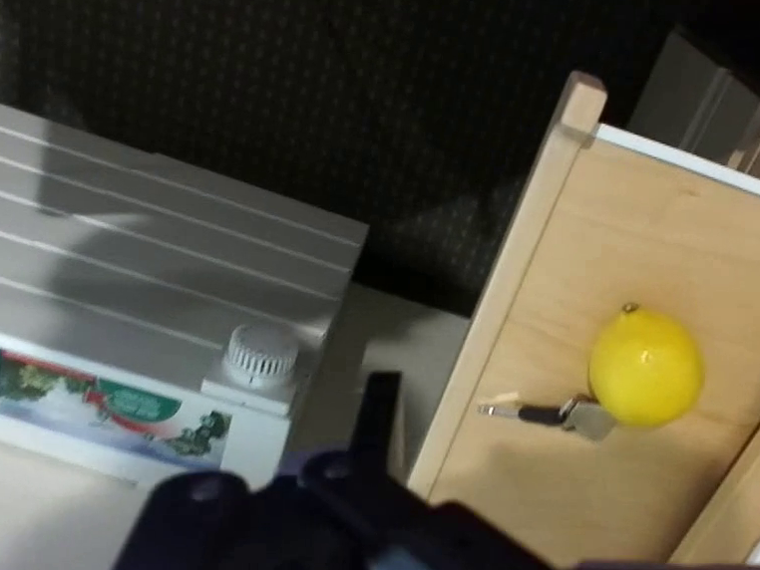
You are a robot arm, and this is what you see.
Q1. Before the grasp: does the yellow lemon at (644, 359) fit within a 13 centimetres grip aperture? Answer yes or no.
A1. Yes

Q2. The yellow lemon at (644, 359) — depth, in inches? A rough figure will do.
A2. 17 inches

